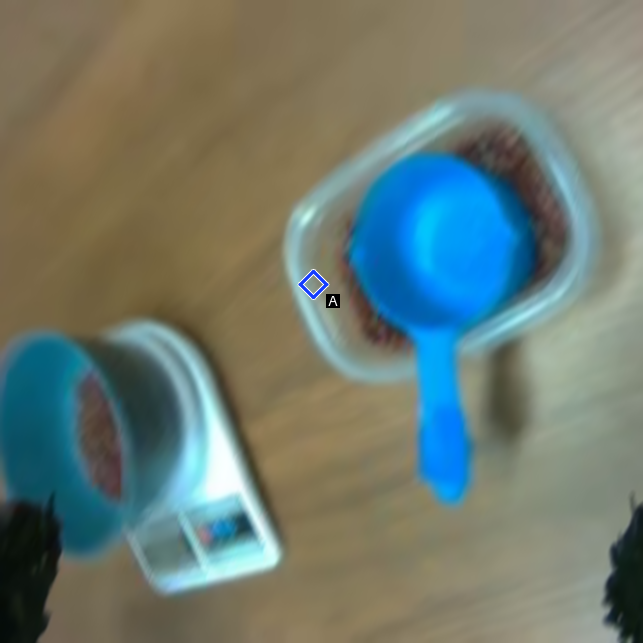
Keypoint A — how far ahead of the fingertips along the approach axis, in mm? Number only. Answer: 245
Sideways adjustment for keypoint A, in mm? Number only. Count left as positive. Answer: 20
